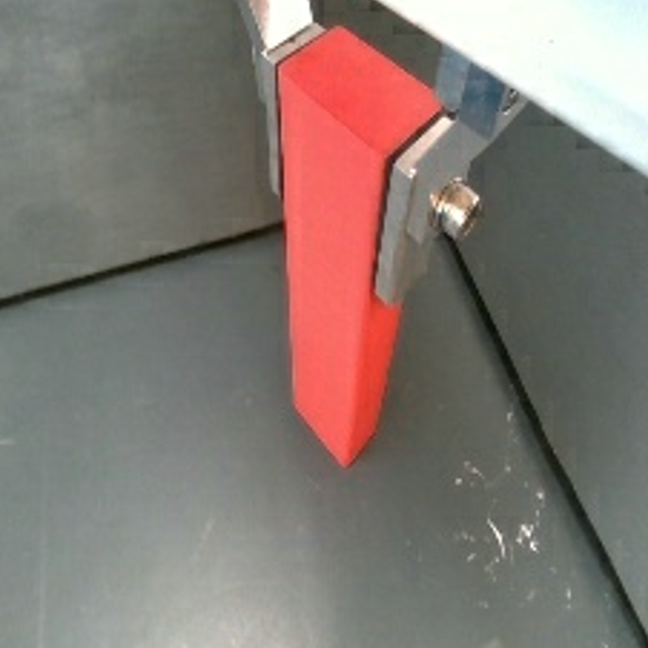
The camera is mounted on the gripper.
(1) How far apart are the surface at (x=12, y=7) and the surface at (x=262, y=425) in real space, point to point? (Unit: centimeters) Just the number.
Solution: 21.9
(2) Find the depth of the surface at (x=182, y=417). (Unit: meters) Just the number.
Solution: 0.240
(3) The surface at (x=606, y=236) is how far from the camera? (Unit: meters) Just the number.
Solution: 0.228
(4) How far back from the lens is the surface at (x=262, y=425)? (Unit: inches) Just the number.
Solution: 9.5
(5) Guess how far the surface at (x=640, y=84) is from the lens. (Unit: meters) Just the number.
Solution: 0.061
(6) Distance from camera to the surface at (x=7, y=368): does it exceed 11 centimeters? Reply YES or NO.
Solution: YES.
